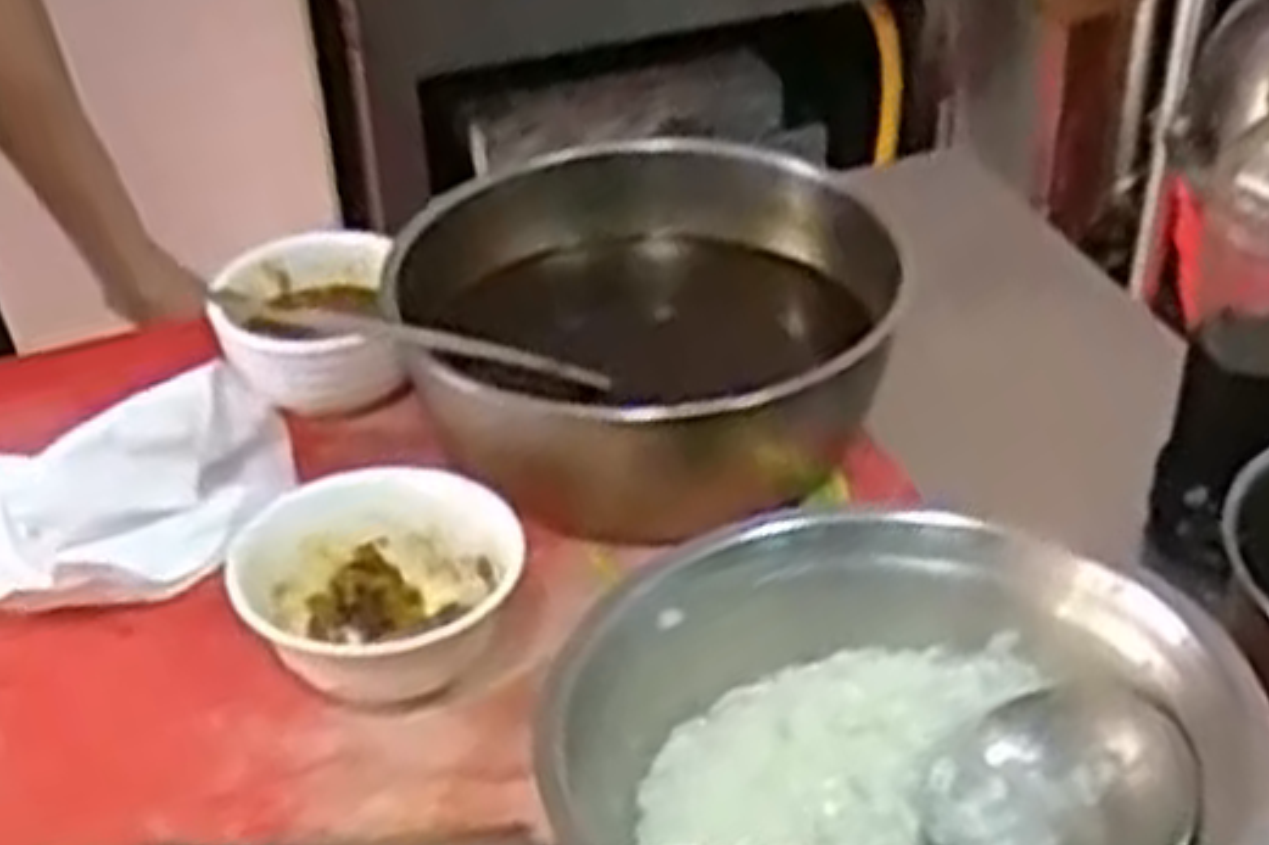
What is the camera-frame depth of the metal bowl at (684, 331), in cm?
82.4
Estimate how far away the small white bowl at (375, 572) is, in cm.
71.8
